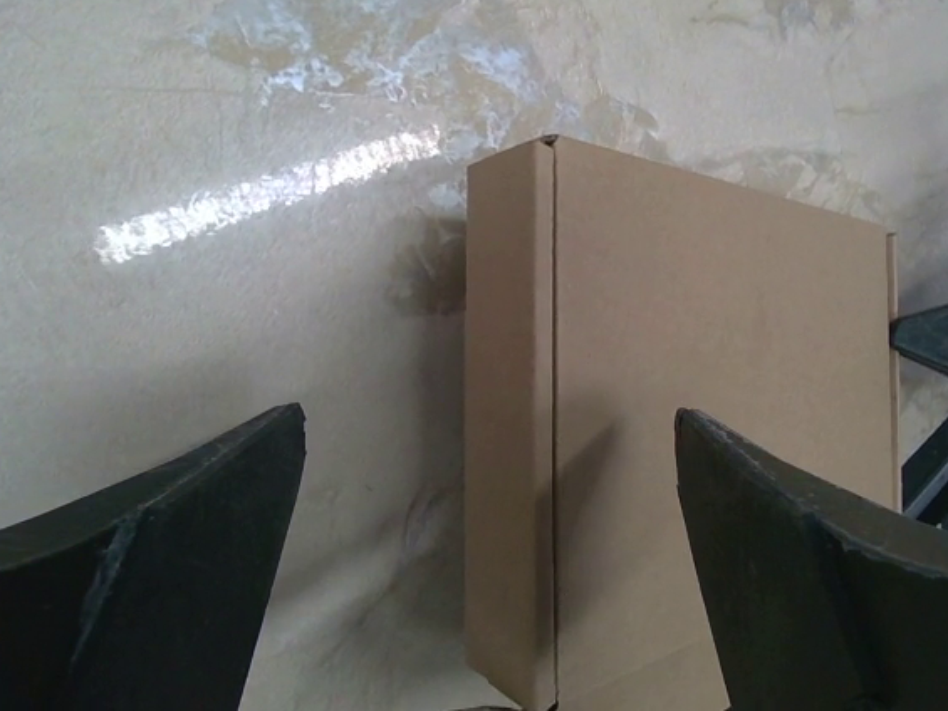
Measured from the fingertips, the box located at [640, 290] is 5 centimetres away.
